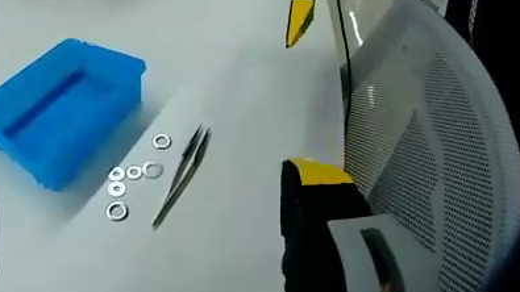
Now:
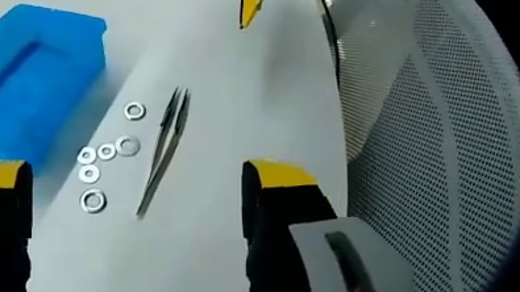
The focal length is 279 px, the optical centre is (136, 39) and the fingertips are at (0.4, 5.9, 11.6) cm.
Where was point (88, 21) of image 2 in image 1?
[130, 61]
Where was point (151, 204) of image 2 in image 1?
[166, 218]
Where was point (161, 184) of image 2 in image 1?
[177, 203]
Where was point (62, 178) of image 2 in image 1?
[92, 190]
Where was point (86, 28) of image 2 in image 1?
[127, 66]
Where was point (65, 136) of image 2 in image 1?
[99, 156]
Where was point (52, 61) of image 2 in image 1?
[93, 91]
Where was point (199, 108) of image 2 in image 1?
[219, 144]
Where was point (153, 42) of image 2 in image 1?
[185, 86]
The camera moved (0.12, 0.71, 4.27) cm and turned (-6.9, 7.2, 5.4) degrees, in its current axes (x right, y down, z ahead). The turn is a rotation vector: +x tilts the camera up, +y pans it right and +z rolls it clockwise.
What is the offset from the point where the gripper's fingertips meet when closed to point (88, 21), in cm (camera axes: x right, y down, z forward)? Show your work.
Same point in image 1: (130, 61)
Lens distortion: small
Without the rotation = (130, 61) rotated by (6.9, -7.2, -5.4) degrees = (95, 30)
Disparity in y = 30 - 21 = 9 px, too small to triangulate
Estimated depth: about 26.6 cm
Right of the camera = (x - centre x) * depth / focal length = (88 - 136) * 26.6 / 279 = -4.6 cm
Down from the camera = (y - centre y) * depth / focal length = (21 - 39) * 26.6 / 279 = -1.7 cm
Offset = (right, down, depth) - fingertips = (-4.6, -1.7, 26.6) - (0.4, 5.9, 11.6) = (-5.0, -7.6, 15.0) cm
Between the fingers? no
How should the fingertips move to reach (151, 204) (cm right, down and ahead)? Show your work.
Same point in image 1: (166, 218)
Lens distortion: too large to triangulate
Estimated depth: about 17.4 cm
Right of the camera: about 1.1 cm
Down from the camera: about 11.9 cm
Offset = (right, down, depth) - fingertips = (1.1, 11.9, 17.4) - (0.4, 5.9, 11.6) = (0.7, 6.0, 5.8) cm
Between the fingers? no
